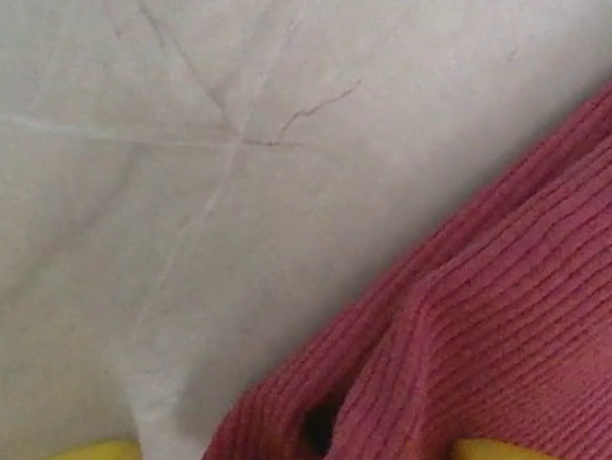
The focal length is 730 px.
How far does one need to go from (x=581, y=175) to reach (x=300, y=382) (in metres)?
0.04

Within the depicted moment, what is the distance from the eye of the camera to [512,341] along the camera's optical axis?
0.09 m

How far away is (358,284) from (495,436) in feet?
0.09

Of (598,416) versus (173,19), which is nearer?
(173,19)

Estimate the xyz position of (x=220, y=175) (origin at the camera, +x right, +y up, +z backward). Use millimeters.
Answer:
(-10, 6, -82)

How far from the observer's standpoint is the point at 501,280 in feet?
0.28

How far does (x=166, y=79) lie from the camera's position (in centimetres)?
7.6

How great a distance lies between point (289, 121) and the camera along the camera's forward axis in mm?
81

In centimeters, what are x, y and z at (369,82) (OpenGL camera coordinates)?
(0.7, 1.7, -8.2)

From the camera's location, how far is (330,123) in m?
0.08

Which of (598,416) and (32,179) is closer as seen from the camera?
(32,179)

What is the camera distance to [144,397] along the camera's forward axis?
91 mm

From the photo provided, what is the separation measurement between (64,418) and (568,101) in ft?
0.24

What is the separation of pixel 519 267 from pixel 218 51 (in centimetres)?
4.2

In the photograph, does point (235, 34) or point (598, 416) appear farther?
point (598, 416)

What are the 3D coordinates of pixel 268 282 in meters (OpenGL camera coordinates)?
(-0.005, -0.006, -0.089)

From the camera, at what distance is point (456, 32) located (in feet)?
0.27

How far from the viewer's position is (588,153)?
8.8 centimetres

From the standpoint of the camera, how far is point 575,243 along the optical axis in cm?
8.5

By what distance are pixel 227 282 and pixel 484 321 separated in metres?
0.03
